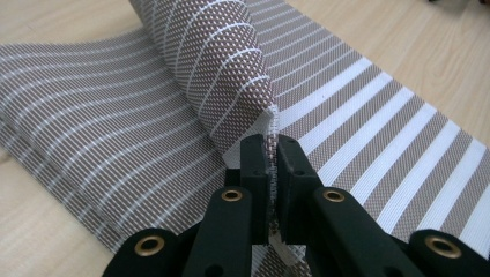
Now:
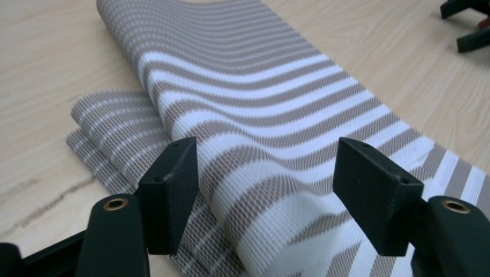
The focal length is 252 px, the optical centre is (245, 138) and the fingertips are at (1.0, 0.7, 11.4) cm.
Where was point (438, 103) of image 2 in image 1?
[405, 55]
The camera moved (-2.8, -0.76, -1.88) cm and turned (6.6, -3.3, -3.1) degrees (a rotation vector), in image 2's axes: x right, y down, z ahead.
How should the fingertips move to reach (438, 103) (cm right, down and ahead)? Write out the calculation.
Match in image 1: (405, 55)
Lens distortion: small
Corrected for the turn = (405, 55) rotated by (-6.6, 3.3, 3.1) degrees = (425, 93)
Shift in x = 425 - 438 = -13 px
Pixels from centre = 425 - 245 = 180 px
Depth = (focal length · move right - pixels from centre · move ahead) / shift = (252 · (-2.8) - 180 · (-1.88)) / (-13) = (-705.6 - (-338.4)) / (-13) = -367.2 / (-13) = 28.2 cm
Right of the camera ≈ 21.9 cm
Down from the camera ≈ -4.0 cm
From the fingertips = (right, down, depth) - fingertips = (21.9, -4.0, 28.2) - (1.0, 0.7, 11.4) = (20.9, -4.7, 16.8) cm
Is that point where the fingertips would close? no
